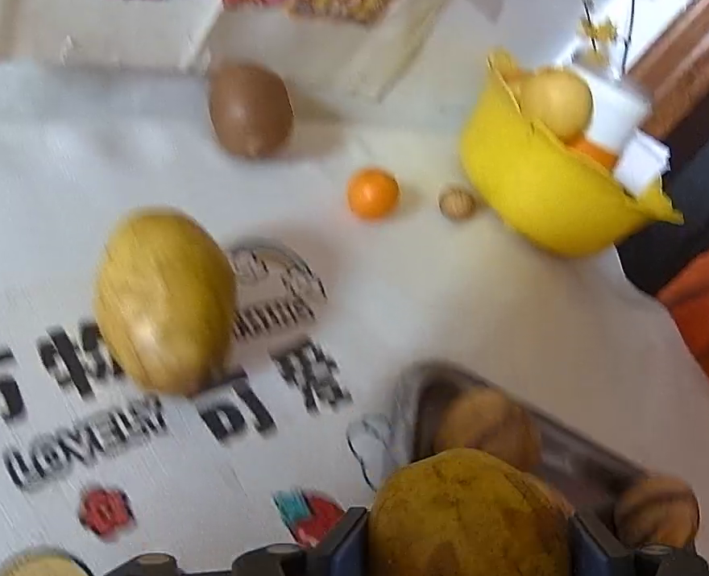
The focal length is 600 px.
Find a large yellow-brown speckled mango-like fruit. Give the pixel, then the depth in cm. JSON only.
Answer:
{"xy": [473, 562], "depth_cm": 11.3}

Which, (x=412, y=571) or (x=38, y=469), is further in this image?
(x=38, y=469)

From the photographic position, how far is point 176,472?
200mm

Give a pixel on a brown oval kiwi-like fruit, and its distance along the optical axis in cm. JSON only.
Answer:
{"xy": [249, 109], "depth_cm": 34.2}

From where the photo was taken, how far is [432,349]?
1.076 feet

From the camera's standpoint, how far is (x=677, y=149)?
2.351ft

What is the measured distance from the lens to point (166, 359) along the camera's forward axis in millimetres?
192

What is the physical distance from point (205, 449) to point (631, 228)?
0.400 metres

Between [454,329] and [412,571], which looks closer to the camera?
[412,571]

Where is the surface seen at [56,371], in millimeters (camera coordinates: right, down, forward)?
(-113, 27, 203)

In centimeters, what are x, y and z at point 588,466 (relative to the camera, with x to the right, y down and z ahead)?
(13.1, 10.0, 30.8)

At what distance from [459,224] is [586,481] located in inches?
8.82

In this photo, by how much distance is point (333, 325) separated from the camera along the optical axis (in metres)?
0.301

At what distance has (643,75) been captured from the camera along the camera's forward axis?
0.534m

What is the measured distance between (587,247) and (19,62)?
1.451ft

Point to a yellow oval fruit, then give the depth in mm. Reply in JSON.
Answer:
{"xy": [167, 300], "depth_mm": 194}

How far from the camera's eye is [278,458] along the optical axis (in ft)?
0.742

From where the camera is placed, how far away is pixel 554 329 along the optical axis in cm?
41.7

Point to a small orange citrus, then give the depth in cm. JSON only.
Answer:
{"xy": [374, 194], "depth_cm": 37.6}

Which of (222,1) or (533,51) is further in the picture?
(533,51)

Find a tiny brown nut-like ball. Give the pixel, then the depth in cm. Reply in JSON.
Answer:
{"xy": [458, 200], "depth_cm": 44.7}

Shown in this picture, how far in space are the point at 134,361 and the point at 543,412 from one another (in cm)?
24.1
